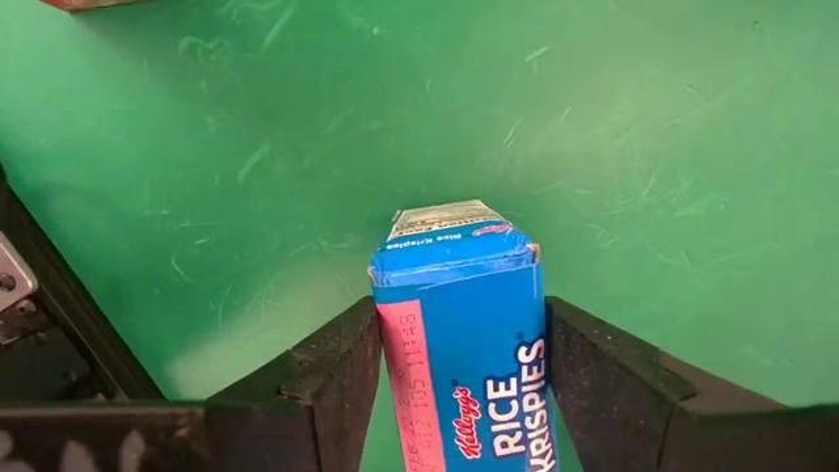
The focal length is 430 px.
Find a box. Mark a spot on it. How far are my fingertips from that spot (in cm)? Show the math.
Where the fingertips would meet: pixel (462, 314), depth ≈ 11.0 cm
Box: pixel (455, 269), depth ≈ 9.2 cm
Forward = object depth - fingertip depth = 9.2 - 11.0 = -1.8 cm
Right of the fingertips ≈ -0.3 cm
Down from the fingertips ≈ -1.3 cm
Distance = √(forward² + right² + down²) = √((-1.8)² + (-0.3)² + (-1.3)²) = 2.2 cm
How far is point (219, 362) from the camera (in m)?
0.234
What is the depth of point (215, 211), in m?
0.218
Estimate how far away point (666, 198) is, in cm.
21.6
